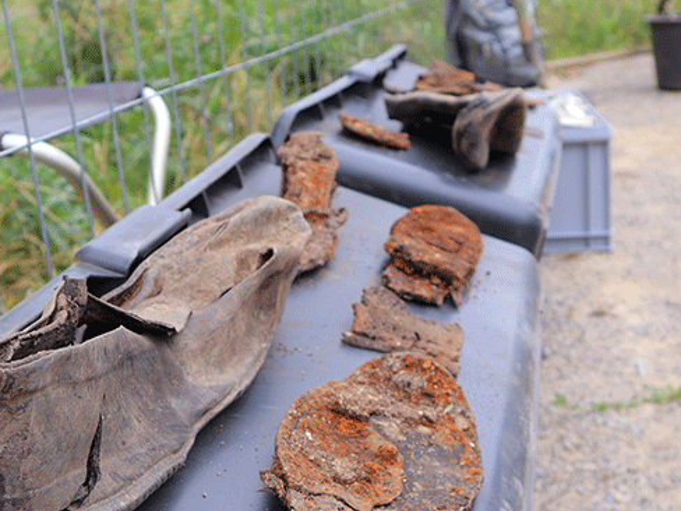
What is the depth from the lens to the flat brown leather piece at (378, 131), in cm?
221.3
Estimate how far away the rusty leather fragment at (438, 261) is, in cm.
168.8
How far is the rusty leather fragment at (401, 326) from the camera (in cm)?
144.9
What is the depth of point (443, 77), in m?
2.893
